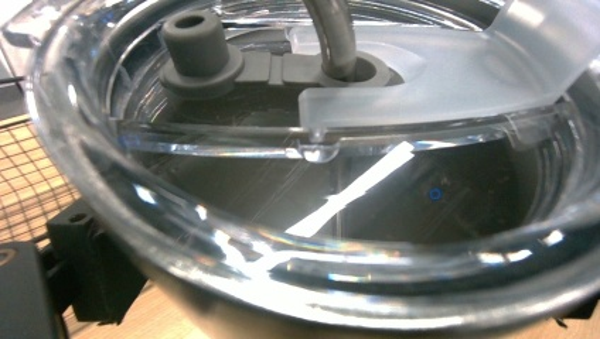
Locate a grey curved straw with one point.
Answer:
(333, 34)

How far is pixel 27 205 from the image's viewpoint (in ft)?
0.981

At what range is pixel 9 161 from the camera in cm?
33.6

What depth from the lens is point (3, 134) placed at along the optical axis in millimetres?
363

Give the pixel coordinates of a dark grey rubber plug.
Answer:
(201,48)

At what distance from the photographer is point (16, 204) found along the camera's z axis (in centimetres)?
29.9

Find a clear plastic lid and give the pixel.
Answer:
(354,161)
